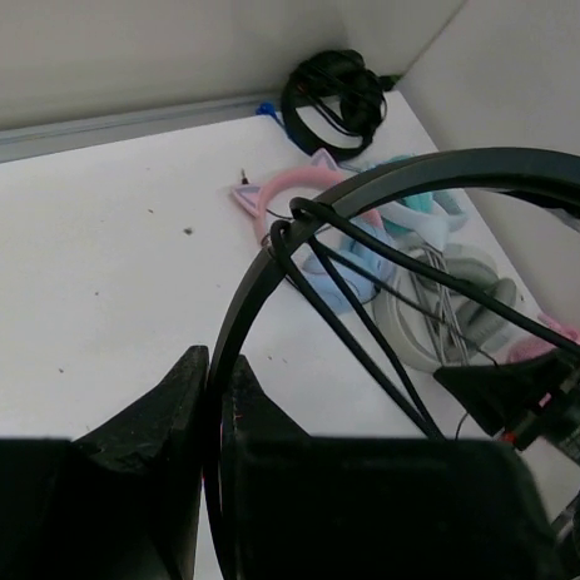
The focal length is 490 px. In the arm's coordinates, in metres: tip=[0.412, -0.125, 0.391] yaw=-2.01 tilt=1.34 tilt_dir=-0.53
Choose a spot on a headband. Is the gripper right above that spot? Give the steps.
Headband: pixel (424, 168)
Going straight down, the gripper lands at: (215, 360)
Gap right in the image: about 0.019 m
Gap up in the image: about 0.020 m
Image right, in the arm's axes = (cos(yaw), sin(yaw)) = (cos(-2.01), sin(-2.01)) = (-0.425, -0.905)
Image up, in the arm's axes = (-sin(yaw), cos(yaw)) = (0.905, -0.425)
Move = gap right * image right + gap up * image up = 0.019 * (-0.425, -0.905) + 0.020 * (0.905, -0.425) = (0.010, -0.026) m
New position = tip + move = (0.412, -0.125) + (0.010, -0.026) = (0.422, -0.151) m
Length of the move = sqrt(0.010^2 + (-0.026)^2) = 0.028 m
Lined up (within 0.02 m)? 0.028 >= 0.02, so no
